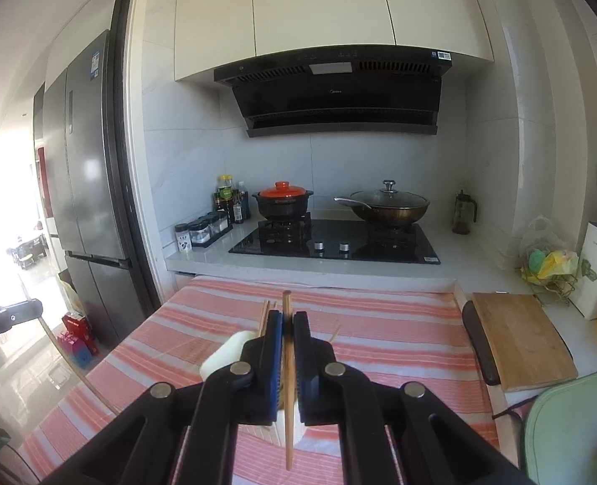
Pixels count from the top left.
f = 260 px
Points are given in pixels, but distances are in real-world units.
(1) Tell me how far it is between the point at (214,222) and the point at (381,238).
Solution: 70.6 cm
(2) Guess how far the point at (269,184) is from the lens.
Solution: 132.1 cm
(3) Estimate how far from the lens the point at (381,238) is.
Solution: 92.3 cm
